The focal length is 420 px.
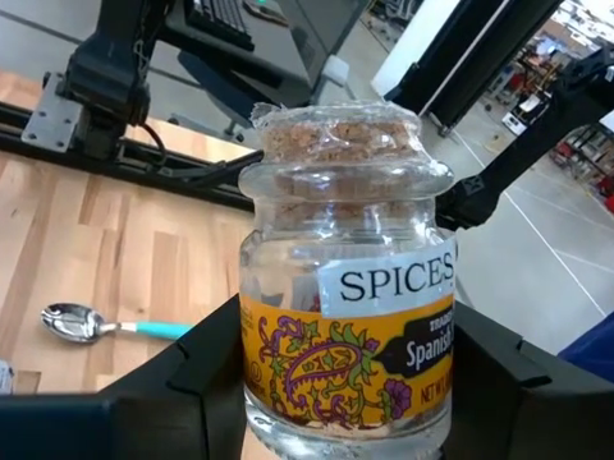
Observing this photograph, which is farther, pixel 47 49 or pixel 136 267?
pixel 47 49

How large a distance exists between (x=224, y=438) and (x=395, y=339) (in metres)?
0.036

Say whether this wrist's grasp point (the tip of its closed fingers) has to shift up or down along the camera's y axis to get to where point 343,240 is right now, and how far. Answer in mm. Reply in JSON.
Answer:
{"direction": "up", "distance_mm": 18}

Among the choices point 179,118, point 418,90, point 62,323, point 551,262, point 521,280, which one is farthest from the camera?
point 551,262

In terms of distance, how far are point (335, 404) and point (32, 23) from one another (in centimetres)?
298.9

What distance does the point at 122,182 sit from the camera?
0.556 metres

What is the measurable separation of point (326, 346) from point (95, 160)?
21.70 inches

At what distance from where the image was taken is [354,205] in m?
0.066

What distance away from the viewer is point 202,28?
35.70 inches

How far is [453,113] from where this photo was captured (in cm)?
432.1

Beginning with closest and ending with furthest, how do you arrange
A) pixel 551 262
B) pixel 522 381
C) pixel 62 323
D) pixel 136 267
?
pixel 522 381, pixel 62 323, pixel 136 267, pixel 551 262

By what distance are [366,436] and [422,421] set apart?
11 millimetres

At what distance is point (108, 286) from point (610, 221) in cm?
618.0

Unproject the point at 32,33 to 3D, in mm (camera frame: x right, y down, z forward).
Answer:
(-1522, -1089, 2238)

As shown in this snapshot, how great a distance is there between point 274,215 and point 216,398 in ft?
0.105

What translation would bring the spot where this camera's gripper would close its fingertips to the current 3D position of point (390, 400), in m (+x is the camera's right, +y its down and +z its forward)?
(0.007, 0.008, -0.042)

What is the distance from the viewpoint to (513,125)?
5201 millimetres

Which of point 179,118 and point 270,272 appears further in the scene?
point 179,118

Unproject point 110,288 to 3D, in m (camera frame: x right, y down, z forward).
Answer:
(-0.210, 0.062, 0.434)

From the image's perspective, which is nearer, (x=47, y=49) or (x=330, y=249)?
(x=330, y=249)

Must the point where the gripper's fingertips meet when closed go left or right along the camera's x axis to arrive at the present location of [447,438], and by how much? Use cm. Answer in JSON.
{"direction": "right", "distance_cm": 2.1}

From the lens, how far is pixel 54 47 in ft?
7.366

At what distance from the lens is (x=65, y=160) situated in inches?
20.37

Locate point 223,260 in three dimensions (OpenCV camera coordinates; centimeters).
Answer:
(-11.1, 4.0, 54.7)

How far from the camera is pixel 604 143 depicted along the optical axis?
195.09 inches

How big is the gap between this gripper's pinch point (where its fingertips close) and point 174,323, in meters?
0.364

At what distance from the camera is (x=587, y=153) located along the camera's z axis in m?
5.085
